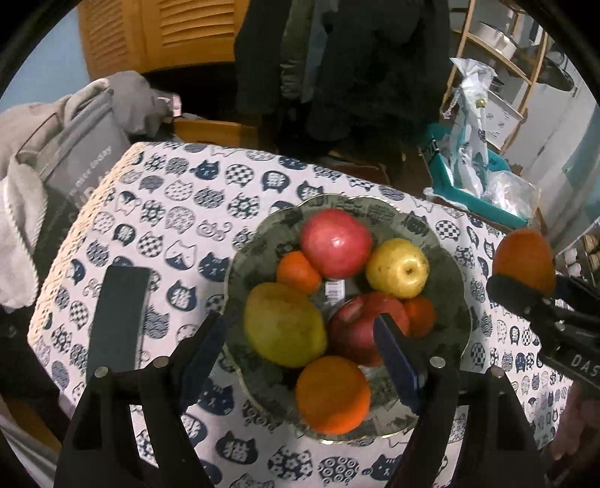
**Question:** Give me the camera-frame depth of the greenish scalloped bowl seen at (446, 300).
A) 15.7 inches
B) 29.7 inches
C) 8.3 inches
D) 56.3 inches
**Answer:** C

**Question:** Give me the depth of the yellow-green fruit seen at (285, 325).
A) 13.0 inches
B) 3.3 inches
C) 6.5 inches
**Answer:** C

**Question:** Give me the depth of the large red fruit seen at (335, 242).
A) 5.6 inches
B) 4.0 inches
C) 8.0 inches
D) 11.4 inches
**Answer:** C

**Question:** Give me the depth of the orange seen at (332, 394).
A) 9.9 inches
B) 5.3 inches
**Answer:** B

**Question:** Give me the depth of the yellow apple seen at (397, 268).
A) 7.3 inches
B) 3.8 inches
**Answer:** A

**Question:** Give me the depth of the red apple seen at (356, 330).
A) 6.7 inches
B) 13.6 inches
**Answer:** A

